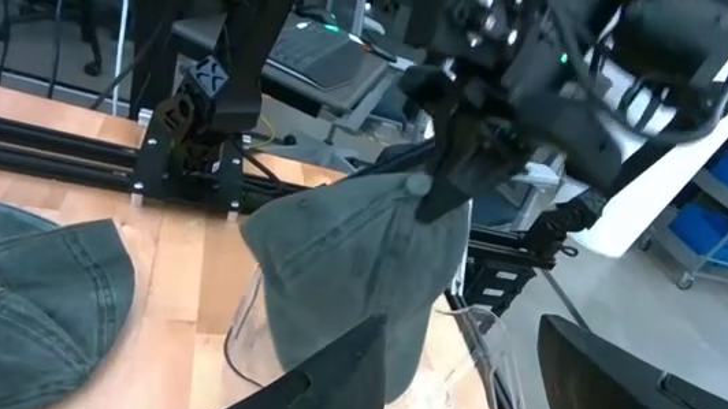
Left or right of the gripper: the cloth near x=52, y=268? Left.
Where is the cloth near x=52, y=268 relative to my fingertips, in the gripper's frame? 12.8 inches to the left, then 3.5 inches down, then 9.9 inches forward.
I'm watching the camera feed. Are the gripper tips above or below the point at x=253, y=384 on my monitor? Above.
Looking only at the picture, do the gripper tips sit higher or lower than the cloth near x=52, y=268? Lower.
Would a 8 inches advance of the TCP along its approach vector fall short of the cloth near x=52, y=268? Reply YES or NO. YES.
